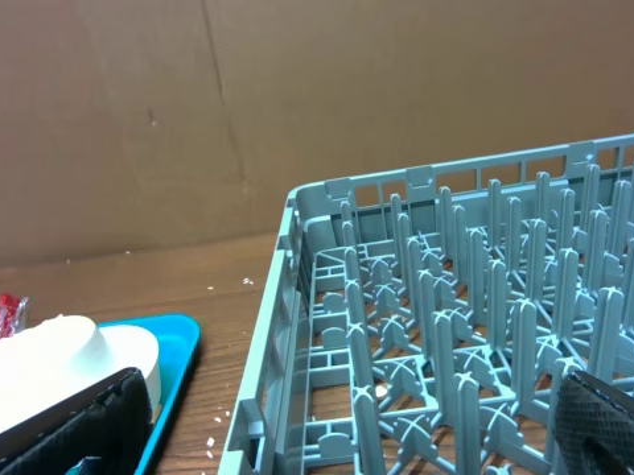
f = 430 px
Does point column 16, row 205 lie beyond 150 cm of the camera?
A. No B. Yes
A
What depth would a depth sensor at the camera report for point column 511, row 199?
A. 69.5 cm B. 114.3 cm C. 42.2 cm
C
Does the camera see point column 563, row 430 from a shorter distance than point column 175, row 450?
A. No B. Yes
B
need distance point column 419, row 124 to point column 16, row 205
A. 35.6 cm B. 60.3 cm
B
